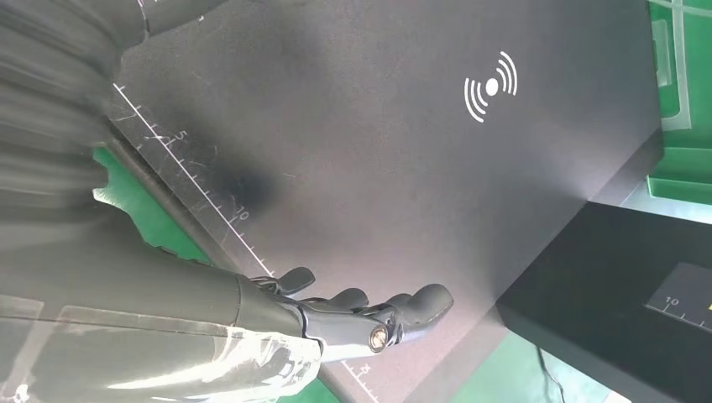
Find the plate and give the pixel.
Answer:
[361, 142]

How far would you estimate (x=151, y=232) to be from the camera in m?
0.20
